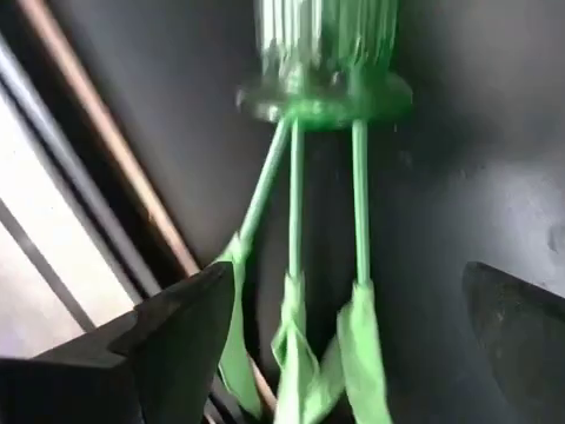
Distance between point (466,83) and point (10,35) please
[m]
Approximately 0.182 m.

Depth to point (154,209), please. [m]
Approximately 0.186 m.

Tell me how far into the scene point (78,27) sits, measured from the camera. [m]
Approximately 0.159 m.

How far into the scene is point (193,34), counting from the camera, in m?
Approximately 0.147 m.

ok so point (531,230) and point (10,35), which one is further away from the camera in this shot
Point (10,35).

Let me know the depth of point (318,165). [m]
Approximately 0.155 m.

